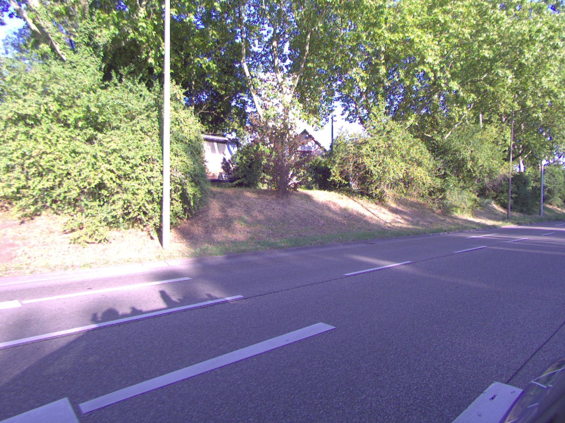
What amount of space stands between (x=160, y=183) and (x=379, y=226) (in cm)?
1286

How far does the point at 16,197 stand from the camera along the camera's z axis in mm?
11072

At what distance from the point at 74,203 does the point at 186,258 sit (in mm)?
5198

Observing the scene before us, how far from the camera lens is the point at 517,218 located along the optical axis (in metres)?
33.5

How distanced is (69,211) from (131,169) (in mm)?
2761

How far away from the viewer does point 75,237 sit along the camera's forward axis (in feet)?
33.0

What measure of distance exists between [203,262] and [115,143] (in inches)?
170

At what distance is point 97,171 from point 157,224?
150 inches

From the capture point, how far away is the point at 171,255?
9.25 meters

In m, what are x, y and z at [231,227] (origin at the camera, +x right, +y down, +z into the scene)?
(-2.09, 0.65, 14.33)

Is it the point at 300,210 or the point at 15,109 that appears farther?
the point at 300,210

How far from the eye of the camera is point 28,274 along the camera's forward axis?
6.86 meters

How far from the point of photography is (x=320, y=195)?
2246 cm

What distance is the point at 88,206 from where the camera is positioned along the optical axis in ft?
32.2

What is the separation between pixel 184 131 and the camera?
12212 millimetres

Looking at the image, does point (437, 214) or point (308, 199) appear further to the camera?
point (437, 214)

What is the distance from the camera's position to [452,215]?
2908 centimetres

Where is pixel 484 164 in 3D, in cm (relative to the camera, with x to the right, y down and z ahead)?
(1644, -373, 2983)

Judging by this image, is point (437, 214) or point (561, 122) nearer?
point (437, 214)

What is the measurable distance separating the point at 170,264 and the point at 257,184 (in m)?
15.8

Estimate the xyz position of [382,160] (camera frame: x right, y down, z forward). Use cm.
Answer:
(633, -310, 2277)

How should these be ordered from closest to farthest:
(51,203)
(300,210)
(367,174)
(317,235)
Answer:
(51,203) < (317,235) < (300,210) < (367,174)

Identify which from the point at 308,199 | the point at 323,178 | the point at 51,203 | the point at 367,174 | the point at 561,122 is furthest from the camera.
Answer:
the point at 561,122
